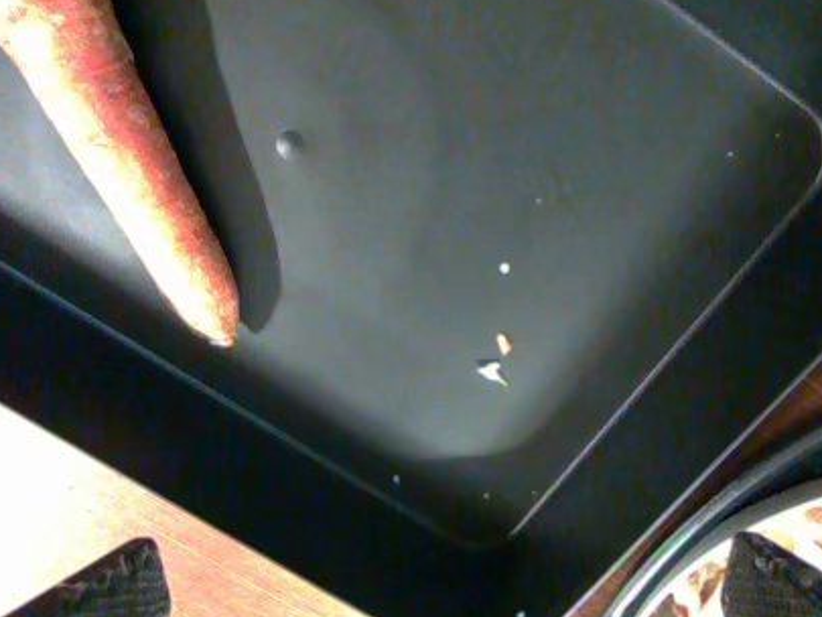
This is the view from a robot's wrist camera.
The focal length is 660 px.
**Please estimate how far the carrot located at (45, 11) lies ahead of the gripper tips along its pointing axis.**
3.7 in

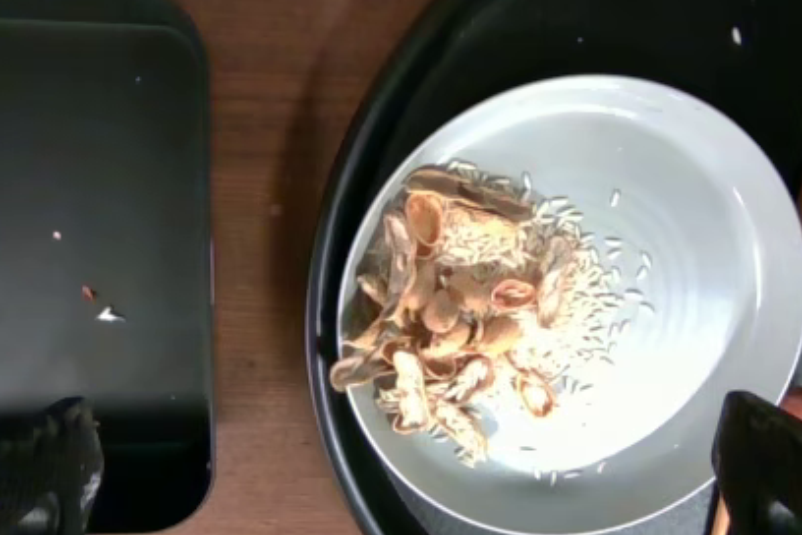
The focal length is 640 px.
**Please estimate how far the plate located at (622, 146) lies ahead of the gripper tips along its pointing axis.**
6.5 in

